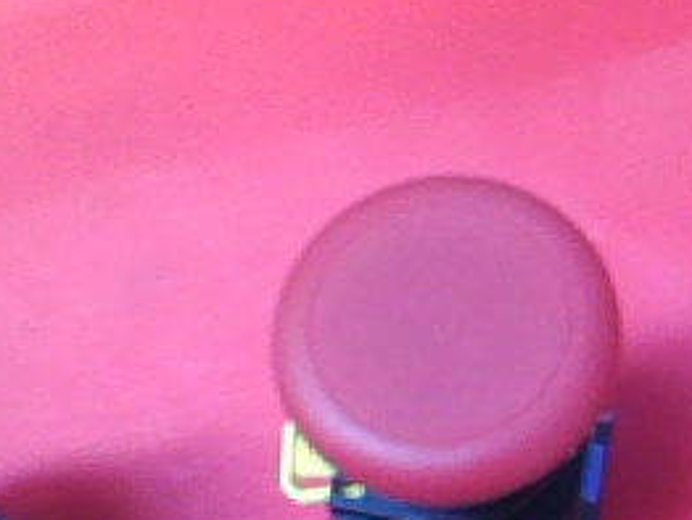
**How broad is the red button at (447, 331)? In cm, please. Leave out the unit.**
3.7

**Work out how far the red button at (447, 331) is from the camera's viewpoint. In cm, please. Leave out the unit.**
14.2

